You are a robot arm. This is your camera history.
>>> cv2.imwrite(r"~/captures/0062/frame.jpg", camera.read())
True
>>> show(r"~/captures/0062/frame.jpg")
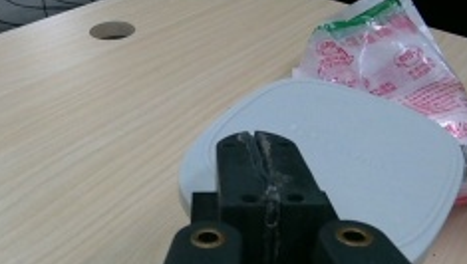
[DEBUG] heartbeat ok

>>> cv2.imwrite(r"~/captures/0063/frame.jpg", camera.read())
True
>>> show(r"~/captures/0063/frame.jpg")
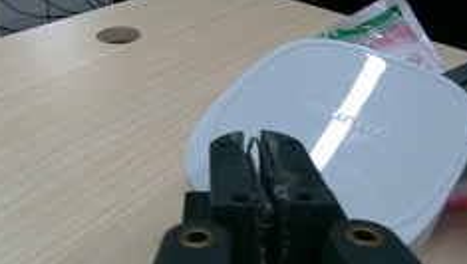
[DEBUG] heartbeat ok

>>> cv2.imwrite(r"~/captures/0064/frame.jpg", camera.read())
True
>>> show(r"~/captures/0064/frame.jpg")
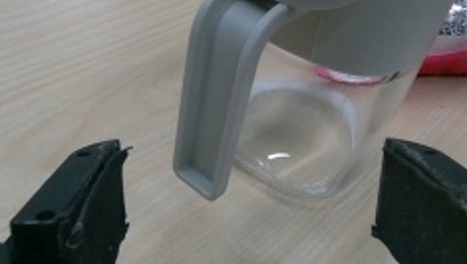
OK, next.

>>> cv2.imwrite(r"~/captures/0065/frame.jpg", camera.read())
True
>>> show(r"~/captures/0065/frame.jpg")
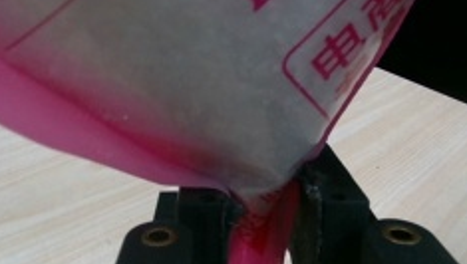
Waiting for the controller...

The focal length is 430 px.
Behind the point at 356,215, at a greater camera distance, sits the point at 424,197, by 0.152 m.
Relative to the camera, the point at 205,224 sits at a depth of 0.078 m.
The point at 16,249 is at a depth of 0.163 m.
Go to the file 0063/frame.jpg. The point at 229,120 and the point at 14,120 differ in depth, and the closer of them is the point at 229,120.
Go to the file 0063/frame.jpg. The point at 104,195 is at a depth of 0.272 m.
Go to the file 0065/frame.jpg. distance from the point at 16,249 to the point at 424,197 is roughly 0.194 m
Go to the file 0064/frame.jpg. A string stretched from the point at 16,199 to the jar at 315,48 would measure 0.128 m.
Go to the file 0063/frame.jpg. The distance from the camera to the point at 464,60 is 0.481 m.
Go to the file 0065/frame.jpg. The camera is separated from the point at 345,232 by 0.076 m.
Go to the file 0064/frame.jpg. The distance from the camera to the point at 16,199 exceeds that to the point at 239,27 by 0.047 m.
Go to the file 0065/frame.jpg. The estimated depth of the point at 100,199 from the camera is 0.192 m.
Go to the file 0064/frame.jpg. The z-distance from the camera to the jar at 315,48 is 0.139 m.
